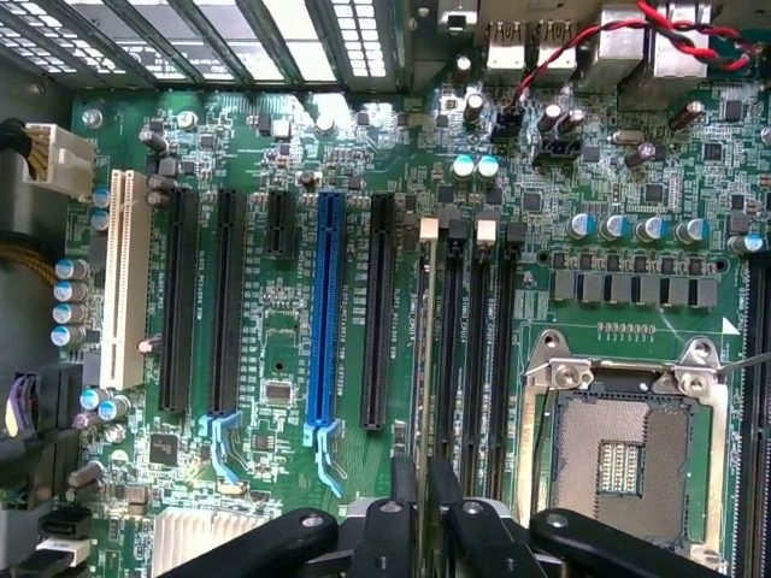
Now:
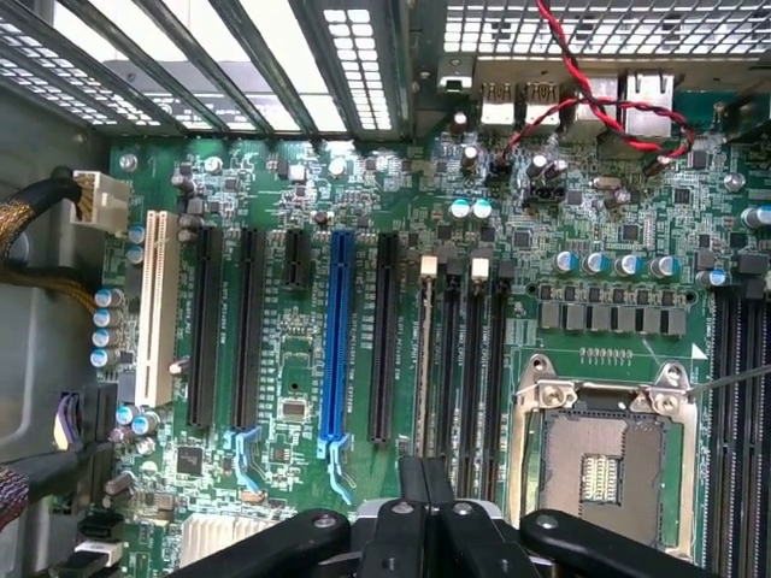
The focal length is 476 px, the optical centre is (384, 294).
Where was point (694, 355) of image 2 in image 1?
[725, 330]
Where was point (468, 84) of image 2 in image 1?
[472, 21]
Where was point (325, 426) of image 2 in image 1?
[313, 411]
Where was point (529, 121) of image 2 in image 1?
[542, 63]
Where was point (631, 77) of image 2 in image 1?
[662, 8]
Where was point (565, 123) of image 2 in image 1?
[583, 67]
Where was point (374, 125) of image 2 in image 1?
[366, 71]
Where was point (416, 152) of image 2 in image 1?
[414, 104]
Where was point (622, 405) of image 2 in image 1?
[643, 386]
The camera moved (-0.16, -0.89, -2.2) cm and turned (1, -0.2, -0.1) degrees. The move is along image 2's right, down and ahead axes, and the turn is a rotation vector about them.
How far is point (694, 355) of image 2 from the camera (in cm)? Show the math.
Same point in image 1: (725, 330)
Lens distortion: small
Without the rotation = (725, 330) rotated by (-1, 0.2, 0.1) degrees = (728, 339)
Parallax in x = 728 − 694 = 34 px
Pixels from centre = 728 − 384 = 344 px
Depth = (focal length × move right − pixels from centre × move ahead) / parallax = (476 × (-0.16) − 344 × (-2.2)) / 34 = (-76.16 − (-756.8)) / 34 = 680.64 / 34 = 20.0 cm
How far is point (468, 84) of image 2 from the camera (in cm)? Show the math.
Same point in image 1: (472, 21)
Lens distortion: small
Without the rotation = (472, 21) rotated by (-1, 0.2, 0.1) degrees = (473, 32)
Parallax in y = 32 − 84 = -52 px
Pixels from centre = 32 − 294 = -262 px
Depth = (focal length × move down − pixels from centre × move ahead) / parallax = (476 × (-0.89) − (-262) × (-2.2)) / (-52) = (-423.64 − 576.4) / (-52) = -1000.04 / (-52) = 19.2 cm
